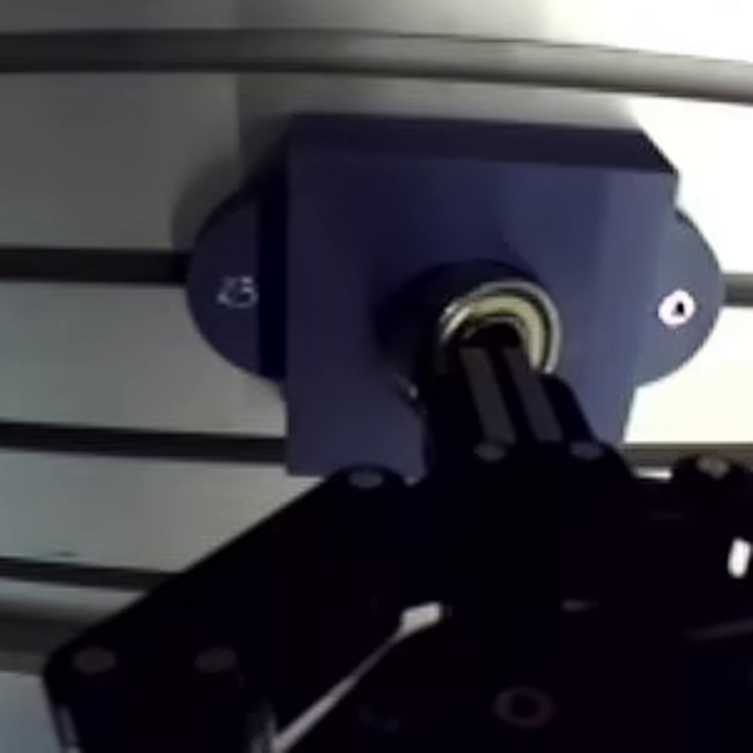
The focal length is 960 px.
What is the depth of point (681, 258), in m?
0.198
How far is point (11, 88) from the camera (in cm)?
19.4
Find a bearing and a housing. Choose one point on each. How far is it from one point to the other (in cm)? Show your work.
Bearing: at (489, 312), depth ≈ 17.8 cm
Housing: at (465, 215), depth ≈ 18.0 cm
Gap across the image ≈ 1.9 cm
Depth gap = 18.0 - 17.8 = 0.2 cm
Total distance = sqrt(gap across the image^2 + depth gap^2) = sqrt(1.9^2 + 0.2^2) = 1.9 cm
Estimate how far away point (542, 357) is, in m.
0.184
